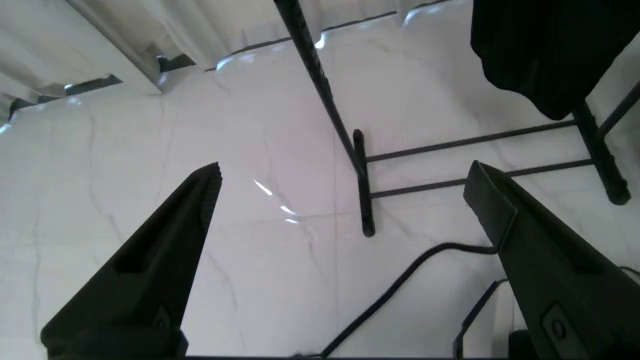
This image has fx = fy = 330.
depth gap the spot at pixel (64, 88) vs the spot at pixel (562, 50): 1.2 m.
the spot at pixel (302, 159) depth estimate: 1.3 m.
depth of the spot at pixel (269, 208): 1.2 m.
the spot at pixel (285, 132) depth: 1.4 m.
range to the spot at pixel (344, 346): 1.0 m.
